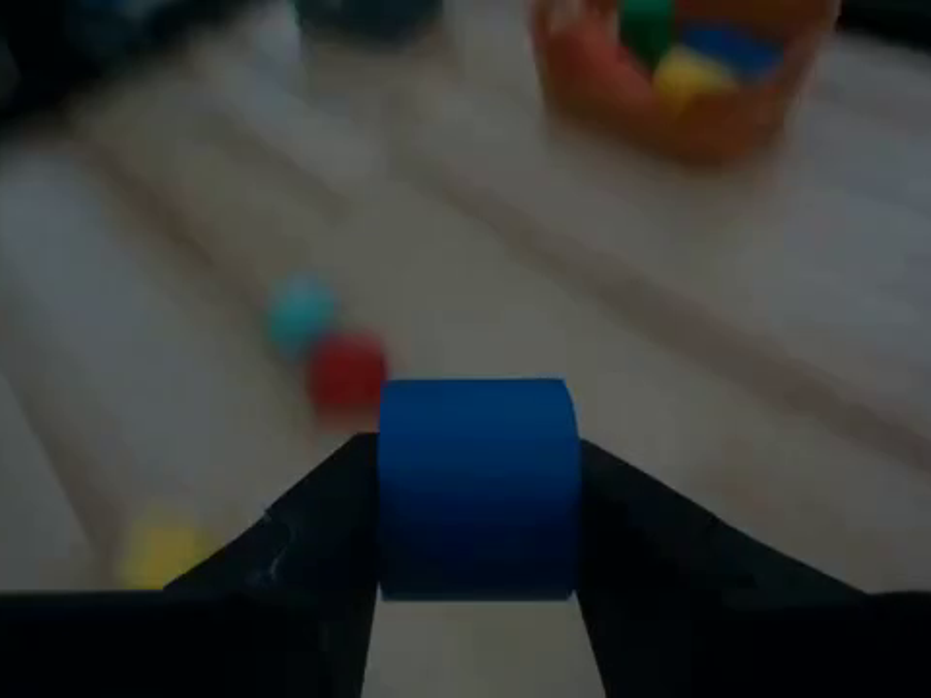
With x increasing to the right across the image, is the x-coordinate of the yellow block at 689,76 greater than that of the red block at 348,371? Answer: yes
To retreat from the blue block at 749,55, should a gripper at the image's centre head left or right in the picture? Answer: left
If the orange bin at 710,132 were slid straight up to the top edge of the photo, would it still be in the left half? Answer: no
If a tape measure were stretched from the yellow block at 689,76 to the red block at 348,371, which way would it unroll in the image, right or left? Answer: left
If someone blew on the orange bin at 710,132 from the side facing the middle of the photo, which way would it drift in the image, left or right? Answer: right
